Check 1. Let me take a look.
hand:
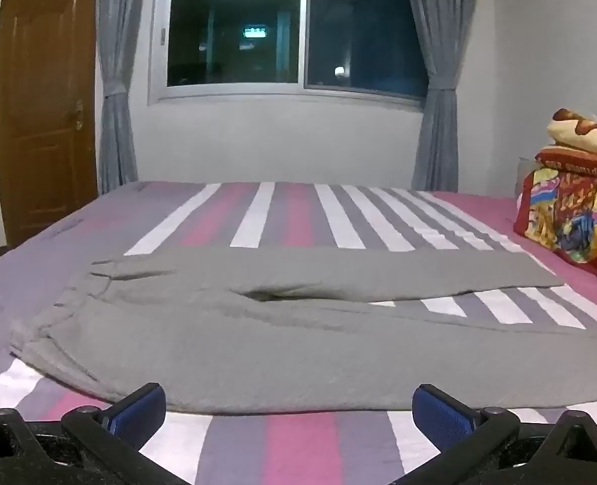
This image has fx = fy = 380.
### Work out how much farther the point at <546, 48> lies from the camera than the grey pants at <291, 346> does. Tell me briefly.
0.99 meters farther.

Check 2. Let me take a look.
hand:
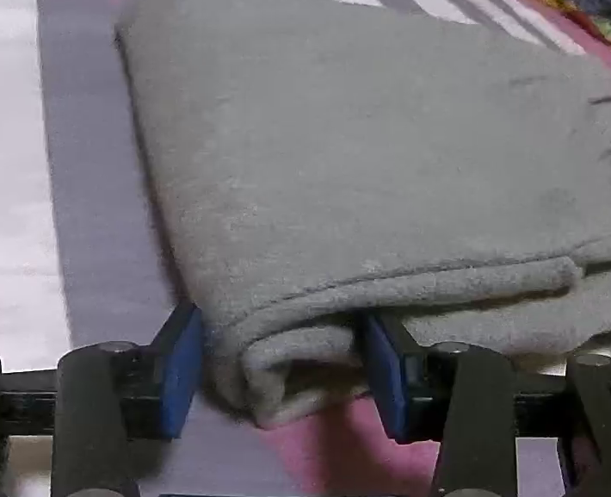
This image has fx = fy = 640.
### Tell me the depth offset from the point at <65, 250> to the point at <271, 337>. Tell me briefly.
That's about -0.04 meters.

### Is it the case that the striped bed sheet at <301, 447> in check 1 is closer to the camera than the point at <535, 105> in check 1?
Yes.

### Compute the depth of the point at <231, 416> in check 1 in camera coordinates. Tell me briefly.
Somewhere near 0.28 meters.

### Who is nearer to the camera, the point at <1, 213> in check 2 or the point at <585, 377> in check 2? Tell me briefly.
Should be the point at <585, 377> in check 2.

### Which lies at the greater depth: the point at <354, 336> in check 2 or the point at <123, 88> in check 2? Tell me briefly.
It's the point at <123, 88> in check 2.

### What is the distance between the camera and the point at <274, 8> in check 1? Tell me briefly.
Depth: 1.78 meters.

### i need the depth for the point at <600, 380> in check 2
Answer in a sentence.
The camera is 0.09 meters from the point at <600, 380> in check 2.

